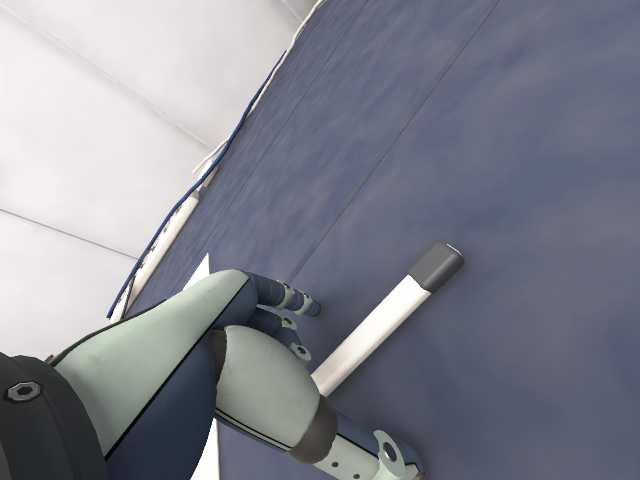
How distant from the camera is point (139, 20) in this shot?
1.020 m

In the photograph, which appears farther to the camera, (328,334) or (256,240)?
(256,240)

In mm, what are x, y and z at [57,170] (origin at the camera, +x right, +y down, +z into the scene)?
(-1145, -303, 1111)

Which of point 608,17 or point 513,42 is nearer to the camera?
point 608,17

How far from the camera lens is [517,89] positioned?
144 millimetres

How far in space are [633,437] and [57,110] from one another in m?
1.612

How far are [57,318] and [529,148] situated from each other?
1993 millimetres

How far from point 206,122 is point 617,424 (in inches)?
58.25

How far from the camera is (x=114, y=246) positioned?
131.7cm

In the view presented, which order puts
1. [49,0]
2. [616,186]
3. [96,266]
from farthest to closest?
1. [96,266]
2. [49,0]
3. [616,186]

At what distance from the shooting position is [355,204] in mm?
205

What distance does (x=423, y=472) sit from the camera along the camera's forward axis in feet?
0.311

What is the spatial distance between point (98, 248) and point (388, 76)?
4.897 ft

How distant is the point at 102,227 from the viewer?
4.142ft

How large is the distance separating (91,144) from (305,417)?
1521 mm

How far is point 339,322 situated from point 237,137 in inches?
32.98

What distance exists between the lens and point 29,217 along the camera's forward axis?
1.140m

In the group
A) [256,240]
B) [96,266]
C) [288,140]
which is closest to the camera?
[256,240]

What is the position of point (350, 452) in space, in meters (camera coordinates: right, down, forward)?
(0.009, 0.065, 0.078)

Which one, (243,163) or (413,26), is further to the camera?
(243,163)

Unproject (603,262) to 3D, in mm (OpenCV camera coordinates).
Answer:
(97, 8, 88)

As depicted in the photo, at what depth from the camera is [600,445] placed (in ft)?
0.235

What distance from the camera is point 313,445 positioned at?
7.4 centimetres
